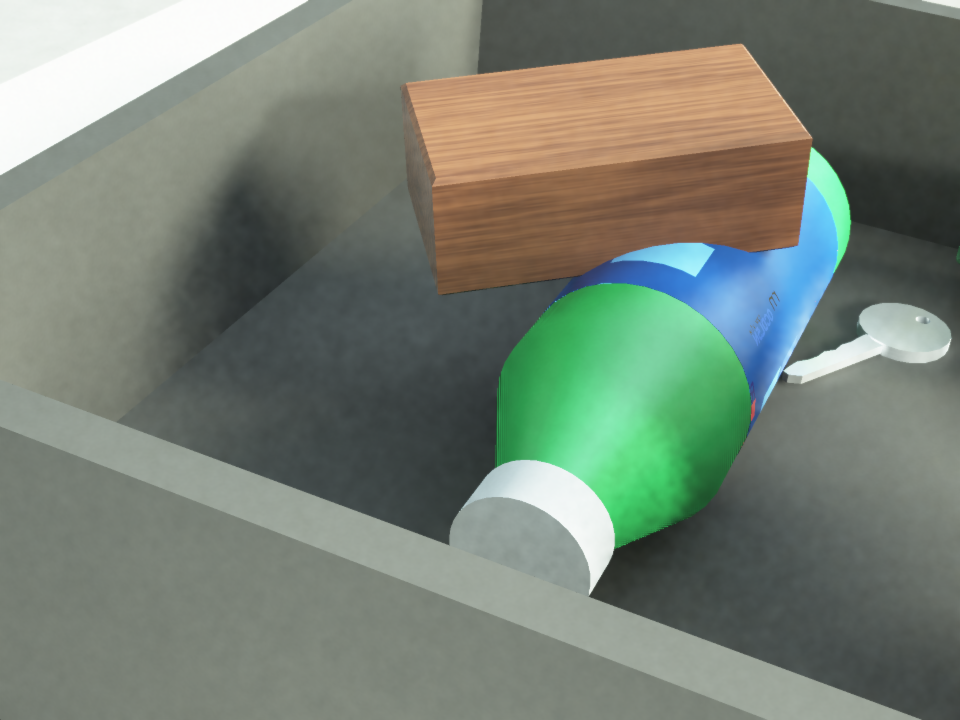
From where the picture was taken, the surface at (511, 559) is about 277 millimeters away.
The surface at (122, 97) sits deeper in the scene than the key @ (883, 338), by 113 millimeters.
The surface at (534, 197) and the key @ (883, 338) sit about 134 millimeters from each other.
